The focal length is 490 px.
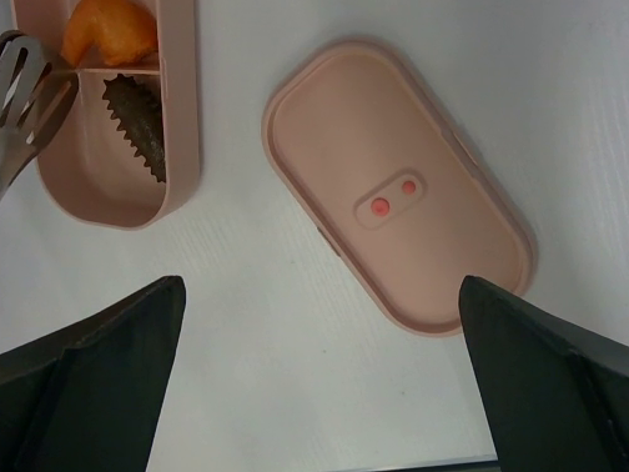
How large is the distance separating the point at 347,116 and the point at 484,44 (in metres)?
0.083

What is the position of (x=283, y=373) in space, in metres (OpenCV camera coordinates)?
(-0.023, 0.102, 0.365)

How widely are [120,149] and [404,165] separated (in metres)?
0.197

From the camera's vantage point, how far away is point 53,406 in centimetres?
8.1

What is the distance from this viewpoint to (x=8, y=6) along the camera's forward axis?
1.022 ft

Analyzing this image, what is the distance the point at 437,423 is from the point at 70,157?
314 mm

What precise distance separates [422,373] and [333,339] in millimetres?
64

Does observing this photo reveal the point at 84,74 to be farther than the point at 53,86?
Yes

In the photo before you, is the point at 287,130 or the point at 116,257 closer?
the point at 287,130

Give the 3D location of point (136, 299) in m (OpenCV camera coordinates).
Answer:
(-0.044, 0.016, 0.123)

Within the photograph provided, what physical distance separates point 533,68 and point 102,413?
24.7 cm

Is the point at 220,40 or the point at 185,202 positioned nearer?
the point at 220,40

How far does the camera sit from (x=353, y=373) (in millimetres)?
345

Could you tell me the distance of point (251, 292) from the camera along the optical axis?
35.0cm

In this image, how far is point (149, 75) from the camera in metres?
0.303

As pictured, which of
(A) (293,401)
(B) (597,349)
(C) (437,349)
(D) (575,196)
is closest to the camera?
(B) (597,349)

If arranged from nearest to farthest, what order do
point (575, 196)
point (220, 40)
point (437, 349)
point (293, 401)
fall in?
1. point (575, 196)
2. point (220, 40)
3. point (437, 349)
4. point (293, 401)

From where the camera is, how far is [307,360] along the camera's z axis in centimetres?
35.4

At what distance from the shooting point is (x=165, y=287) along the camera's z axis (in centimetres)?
13.6

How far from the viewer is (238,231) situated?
337 mm

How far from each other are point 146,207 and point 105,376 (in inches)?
9.93

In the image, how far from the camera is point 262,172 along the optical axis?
31.6cm

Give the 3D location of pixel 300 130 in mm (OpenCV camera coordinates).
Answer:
(-9, -64, 296)
